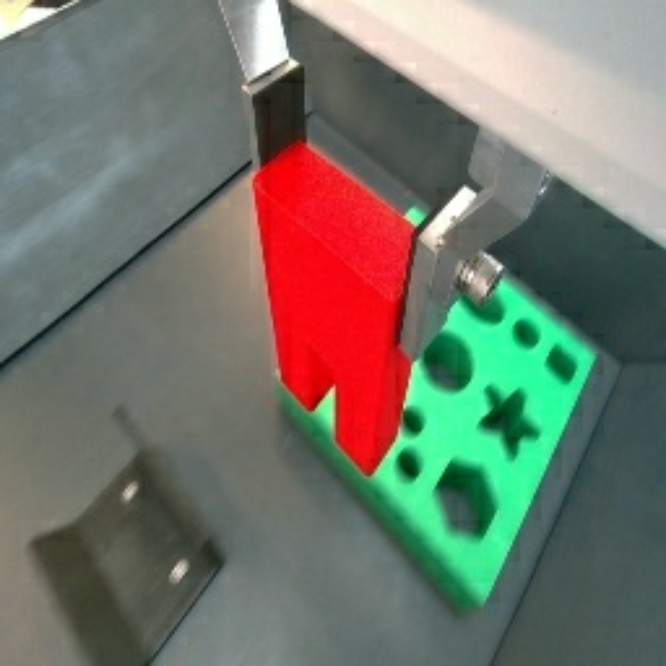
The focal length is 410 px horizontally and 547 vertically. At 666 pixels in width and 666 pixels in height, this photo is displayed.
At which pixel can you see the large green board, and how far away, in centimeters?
(500, 414), 41.2 centimeters

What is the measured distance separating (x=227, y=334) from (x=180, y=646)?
0.766ft

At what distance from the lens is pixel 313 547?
373 mm

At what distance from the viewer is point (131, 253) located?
497 mm

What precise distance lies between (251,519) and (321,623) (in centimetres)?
9.3

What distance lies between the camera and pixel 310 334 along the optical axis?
0.167m

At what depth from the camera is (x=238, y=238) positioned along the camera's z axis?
522 mm

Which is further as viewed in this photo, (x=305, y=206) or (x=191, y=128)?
(x=191, y=128)

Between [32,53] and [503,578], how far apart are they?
0.631 meters

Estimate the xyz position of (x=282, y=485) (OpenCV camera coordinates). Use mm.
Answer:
(-42, 112, 395)

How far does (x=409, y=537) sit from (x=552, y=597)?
0.126 metres

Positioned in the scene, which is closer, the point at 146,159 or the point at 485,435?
the point at 485,435

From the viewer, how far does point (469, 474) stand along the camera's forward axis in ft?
1.212

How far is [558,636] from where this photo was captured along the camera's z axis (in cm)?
32.0

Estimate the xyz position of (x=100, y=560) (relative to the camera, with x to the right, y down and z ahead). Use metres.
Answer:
(-0.200, 0.152, 0.356)

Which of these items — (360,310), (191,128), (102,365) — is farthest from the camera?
(191,128)

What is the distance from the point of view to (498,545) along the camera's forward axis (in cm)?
33.0

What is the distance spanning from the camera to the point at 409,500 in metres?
0.343
